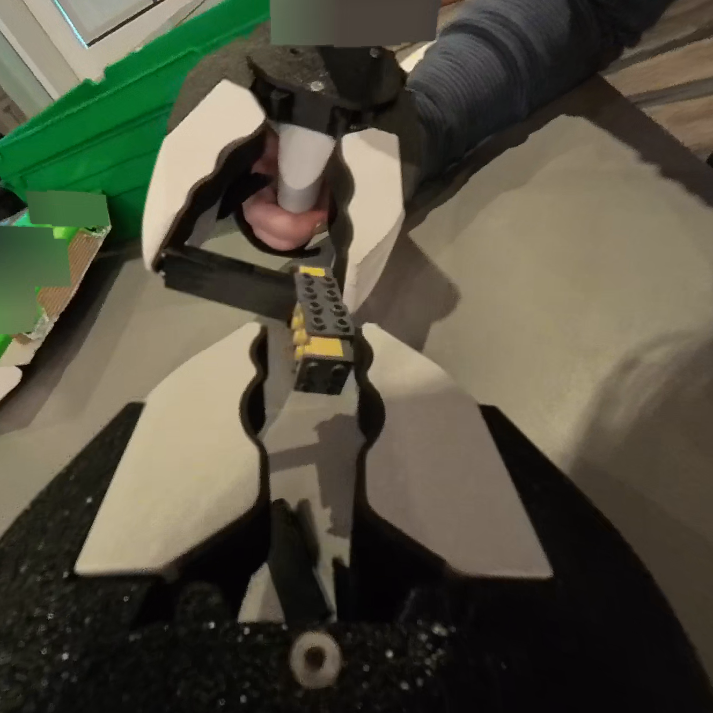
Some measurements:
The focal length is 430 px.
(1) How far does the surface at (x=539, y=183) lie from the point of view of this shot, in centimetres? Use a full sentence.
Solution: The range from the camera to the surface at (x=539, y=183) is 27.9 cm.
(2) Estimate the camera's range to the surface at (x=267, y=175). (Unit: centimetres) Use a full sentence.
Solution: Along the camera's viewing axis, the surface at (x=267, y=175) is 20.4 cm out.
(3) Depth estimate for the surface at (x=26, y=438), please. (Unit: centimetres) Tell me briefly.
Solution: The surface at (x=26, y=438) is at a depth of 28.2 cm.
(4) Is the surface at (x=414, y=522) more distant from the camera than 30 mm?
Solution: yes
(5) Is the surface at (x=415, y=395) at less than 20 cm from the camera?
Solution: yes
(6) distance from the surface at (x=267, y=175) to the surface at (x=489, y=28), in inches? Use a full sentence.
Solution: The actual distance between the surface at (x=267, y=175) and the surface at (x=489, y=28) is close to 7.5 in.
